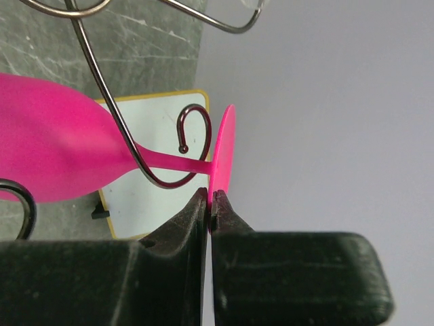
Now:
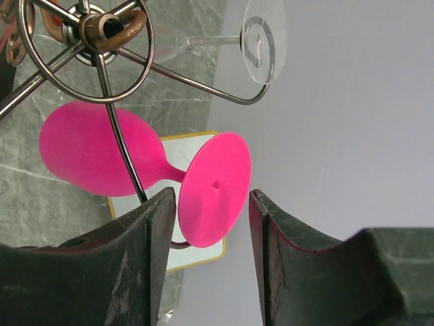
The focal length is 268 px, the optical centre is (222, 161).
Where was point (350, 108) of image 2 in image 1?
[342, 68]
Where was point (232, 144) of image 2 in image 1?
moved
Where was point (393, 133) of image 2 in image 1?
[384, 95]
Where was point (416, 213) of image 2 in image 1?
[399, 175]
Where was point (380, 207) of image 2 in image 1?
[365, 169]
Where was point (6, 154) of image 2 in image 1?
out of view
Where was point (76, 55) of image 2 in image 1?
moved
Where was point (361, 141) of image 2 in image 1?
[350, 103]
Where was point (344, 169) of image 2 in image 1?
[332, 132]
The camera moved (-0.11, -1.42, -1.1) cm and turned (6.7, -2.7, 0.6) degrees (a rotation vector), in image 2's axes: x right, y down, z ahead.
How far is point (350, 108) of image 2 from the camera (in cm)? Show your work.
In image 1: (342, 68)
Lens distortion: small
Corrected for the turn = (342, 68) rotated by (-6.7, 2.7, -0.6) degrees = (352, 99)
Parallax in y = 99 - 108 = -9 px, too small to triangulate
Estimated depth ≈ 46.9 cm
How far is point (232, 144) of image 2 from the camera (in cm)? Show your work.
In image 1: it moved, so can't triangulate
Estimated depth ≈ 17.0 cm
